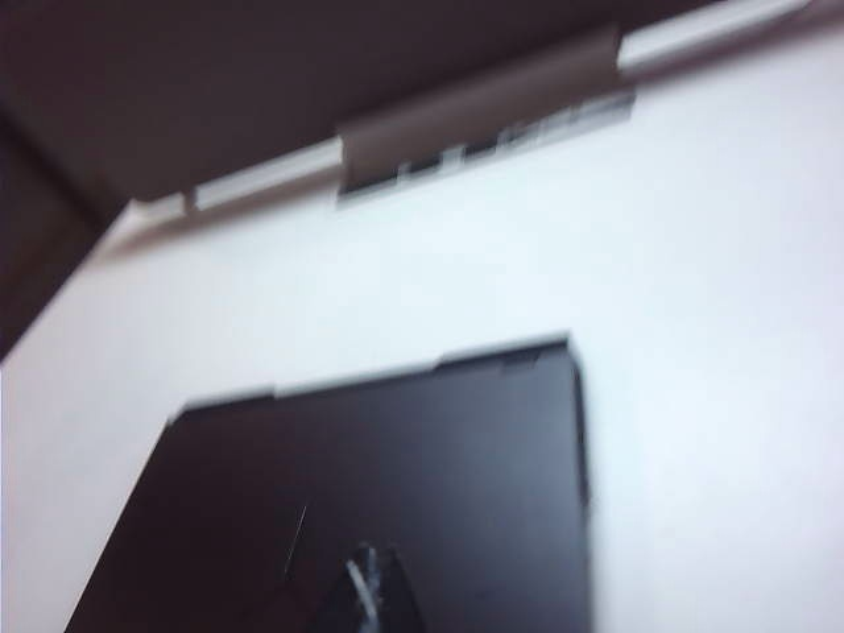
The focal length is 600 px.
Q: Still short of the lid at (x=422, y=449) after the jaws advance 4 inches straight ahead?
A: Yes
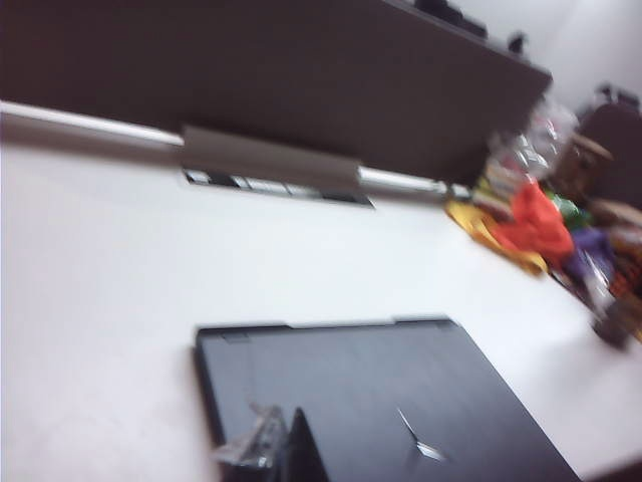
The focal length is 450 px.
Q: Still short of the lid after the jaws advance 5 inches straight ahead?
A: Yes
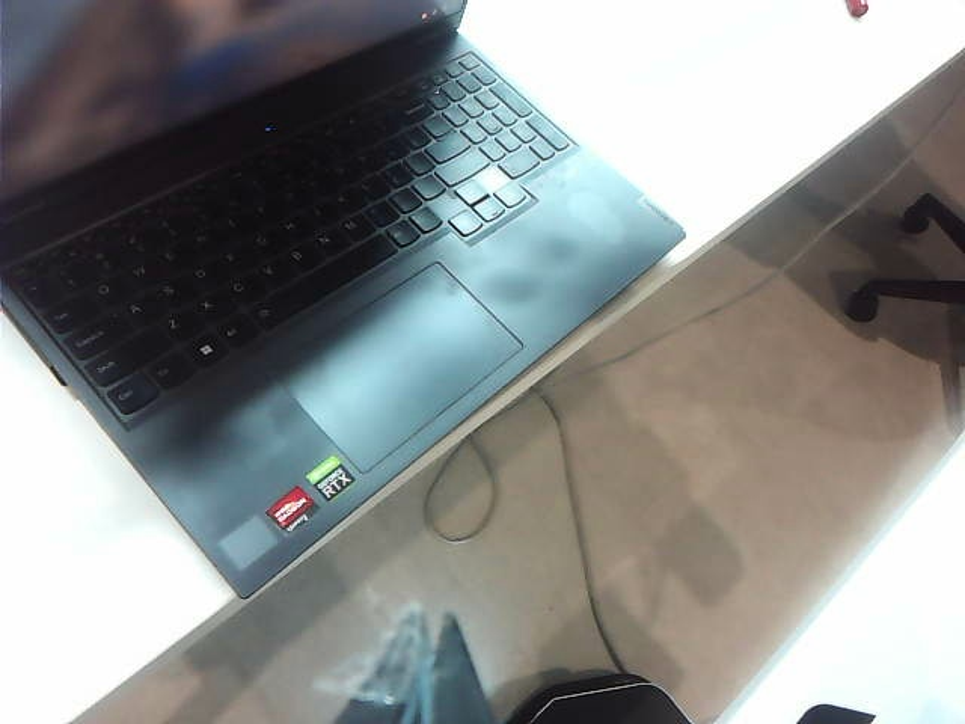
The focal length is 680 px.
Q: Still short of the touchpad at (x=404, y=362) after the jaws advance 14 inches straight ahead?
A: No
